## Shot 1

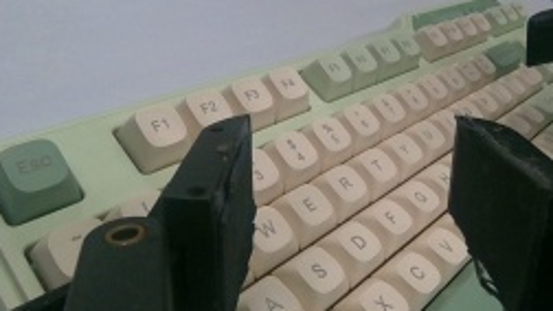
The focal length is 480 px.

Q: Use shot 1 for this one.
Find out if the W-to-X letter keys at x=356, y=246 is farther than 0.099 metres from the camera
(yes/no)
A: Yes
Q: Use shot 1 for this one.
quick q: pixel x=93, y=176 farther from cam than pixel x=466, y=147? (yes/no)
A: Yes
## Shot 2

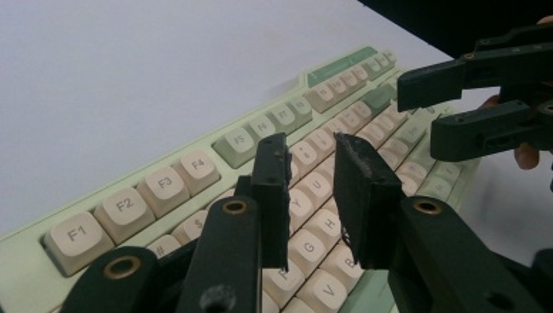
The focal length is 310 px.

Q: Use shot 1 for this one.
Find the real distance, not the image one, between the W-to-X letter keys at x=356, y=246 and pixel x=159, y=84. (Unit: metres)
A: 0.123 metres
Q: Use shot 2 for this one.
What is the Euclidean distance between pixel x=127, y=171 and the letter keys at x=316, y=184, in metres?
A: 0.110 metres
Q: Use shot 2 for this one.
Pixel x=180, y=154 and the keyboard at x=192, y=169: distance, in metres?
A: 0.017 metres
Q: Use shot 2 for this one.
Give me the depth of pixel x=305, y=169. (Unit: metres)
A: 0.177 metres
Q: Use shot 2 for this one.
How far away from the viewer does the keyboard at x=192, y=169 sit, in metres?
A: 0.146 metres
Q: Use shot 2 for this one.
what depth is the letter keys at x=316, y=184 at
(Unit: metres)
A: 0.172 metres
